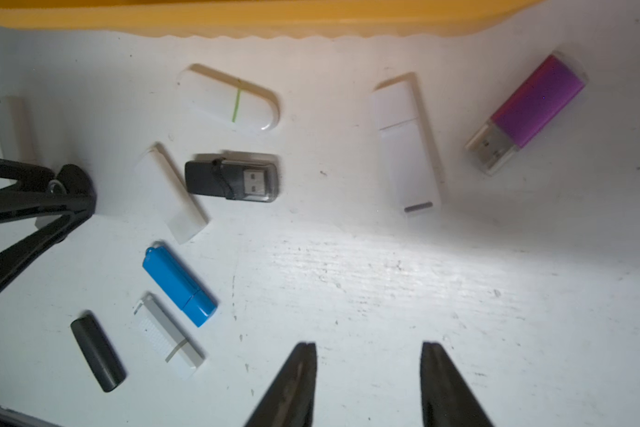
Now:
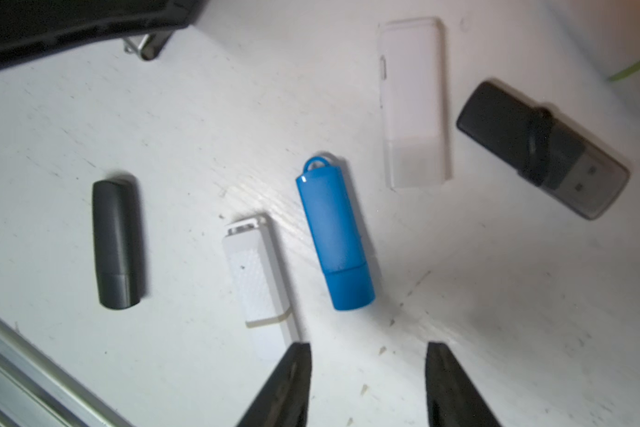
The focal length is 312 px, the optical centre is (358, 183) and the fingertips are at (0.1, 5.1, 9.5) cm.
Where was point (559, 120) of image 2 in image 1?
[226, 160]
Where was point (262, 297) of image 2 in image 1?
[162, 341]
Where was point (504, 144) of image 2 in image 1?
[209, 189]
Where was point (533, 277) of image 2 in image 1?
[279, 248]
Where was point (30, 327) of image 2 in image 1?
out of view
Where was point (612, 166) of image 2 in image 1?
[259, 168]
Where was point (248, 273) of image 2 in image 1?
[150, 332]
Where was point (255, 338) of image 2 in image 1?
[173, 366]
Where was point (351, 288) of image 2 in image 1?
[197, 309]
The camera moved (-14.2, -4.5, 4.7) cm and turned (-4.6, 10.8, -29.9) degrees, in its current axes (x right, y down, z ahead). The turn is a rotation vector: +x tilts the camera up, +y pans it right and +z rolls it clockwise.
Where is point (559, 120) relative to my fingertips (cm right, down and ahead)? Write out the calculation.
Match in image 1: (226, 160)
Lens distortion: small
Without the rotation = (226, 160) rotated by (4.6, -10.8, 29.9) degrees = (190, 45)
Parallax in x = 190 - 559 = -369 px
Pixels from centre = 190 - 358 = -168 px
Depth = (focal length * move right - pixels from centre * move ahead) / parallax = (312 * (-14.2) - (-168) * 4.7) / (-369) = (-4430.4 - (-789.6)) / (-369) = -3640.8 / (-369) = 9.9 cm
Right of the camera = (x - centre x) * depth / focal length = (559 - 358) * 9.9 / 312 = 6.4 cm
Down from the camera = (y - centre y) * depth / focal length = (120 - 183) * 9.9 / 312 = -2.0 cm
From the fingertips = (right, down, depth) - fingertips = (6.4, -2.0, 9.9) - (0.1, 5.1, 9.5) = (6.3, -7.1, 0.4) cm
Would closing now pinch that exact spot? no
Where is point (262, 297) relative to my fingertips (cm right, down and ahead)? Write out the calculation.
Match in image 1: (162, 341)
Lens distortion: small
Without the rotation = (162, 341) rotated by (4.6, -10.8, 29.9) degrees = (18, 186)
Parallax in x = 18 - 262 = -244 px
Pixels from centre = 18 - 358 = -340 px
Depth = (focal length * move right - pixels from centre * move ahead) / parallax = (312 * (-14.2) - (-340) * 4.7) / (-244) = (-4430.4 - (-1598)) / (-244) = -2832.4 / (-244) = 11.6 cm
Right of the camera ≈ -3.6 cm
Down from the camera ≈ 4.0 cm
From the fingertips = (right, down, depth) - fingertips = (-3.6, 4.0, 11.6) - (0.1, 5.1, 9.5) = (-3.7, -1.1, 2.1) cm
Would closing now pinch that exact spot? no
